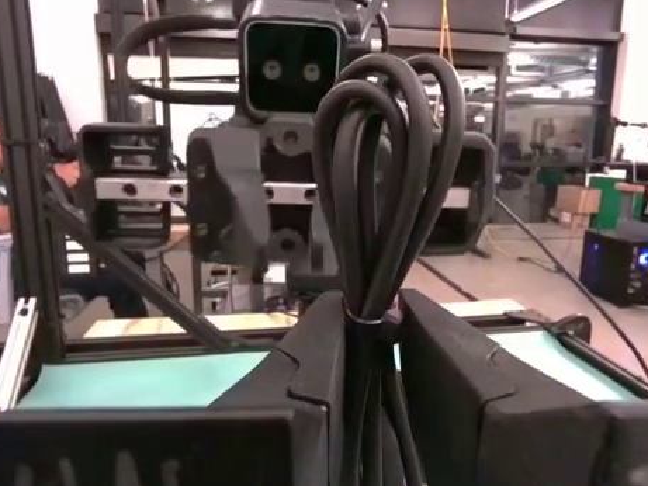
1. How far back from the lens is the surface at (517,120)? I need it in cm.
Somewhere near 463 centimeters.
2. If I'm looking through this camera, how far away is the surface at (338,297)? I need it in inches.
Somewhere near 4 inches.
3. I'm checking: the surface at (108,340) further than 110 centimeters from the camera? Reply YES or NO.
NO
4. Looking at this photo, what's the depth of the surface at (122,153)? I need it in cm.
The surface at (122,153) sits about 20 centimeters away.
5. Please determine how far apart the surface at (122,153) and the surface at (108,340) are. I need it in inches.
Estimated: 21 inches.
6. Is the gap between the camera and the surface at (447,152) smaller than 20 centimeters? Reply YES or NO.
YES
